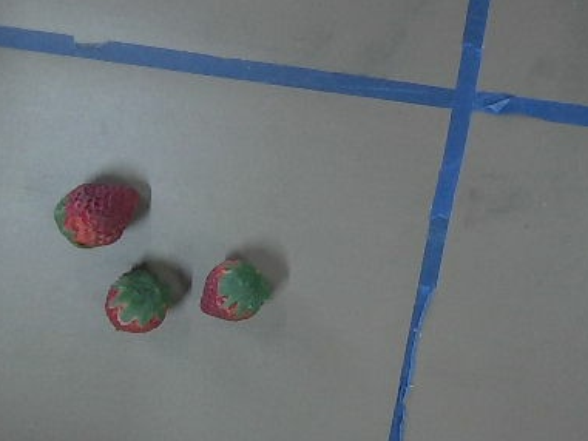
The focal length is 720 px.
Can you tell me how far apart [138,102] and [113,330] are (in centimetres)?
12.6

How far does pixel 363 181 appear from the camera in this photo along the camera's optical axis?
1.186 feet

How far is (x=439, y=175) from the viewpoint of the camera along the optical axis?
0.358 meters

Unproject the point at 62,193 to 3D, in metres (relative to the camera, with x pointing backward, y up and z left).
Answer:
(-0.376, 0.014, 0.116)

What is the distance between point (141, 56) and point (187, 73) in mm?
23

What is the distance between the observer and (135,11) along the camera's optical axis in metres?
0.344

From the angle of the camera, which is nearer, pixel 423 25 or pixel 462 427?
pixel 423 25

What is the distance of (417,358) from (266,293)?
9.3 centimetres

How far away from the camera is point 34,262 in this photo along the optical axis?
390mm

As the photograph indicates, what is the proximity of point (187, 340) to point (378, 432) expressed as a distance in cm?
12.1

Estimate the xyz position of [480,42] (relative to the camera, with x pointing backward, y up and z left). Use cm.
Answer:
(-33.5, 8.5, -8.9)

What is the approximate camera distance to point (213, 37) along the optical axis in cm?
34.4

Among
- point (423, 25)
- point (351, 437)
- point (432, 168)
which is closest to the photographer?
point (423, 25)

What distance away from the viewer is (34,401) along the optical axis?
41.7 cm

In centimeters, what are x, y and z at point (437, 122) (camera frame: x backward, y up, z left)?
(-34.9, 4.8, -7.1)

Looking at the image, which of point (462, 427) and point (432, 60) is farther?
point (462, 427)

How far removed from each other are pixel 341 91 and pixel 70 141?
0.136 meters

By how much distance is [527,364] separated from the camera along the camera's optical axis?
38.8 cm

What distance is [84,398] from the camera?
0.415 metres

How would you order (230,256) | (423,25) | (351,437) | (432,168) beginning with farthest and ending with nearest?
(351,437), (230,256), (432,168), (423,25)

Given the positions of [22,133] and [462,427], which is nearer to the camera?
[22,133]

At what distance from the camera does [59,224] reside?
0.355 m

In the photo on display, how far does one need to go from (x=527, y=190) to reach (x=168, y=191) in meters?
0.182
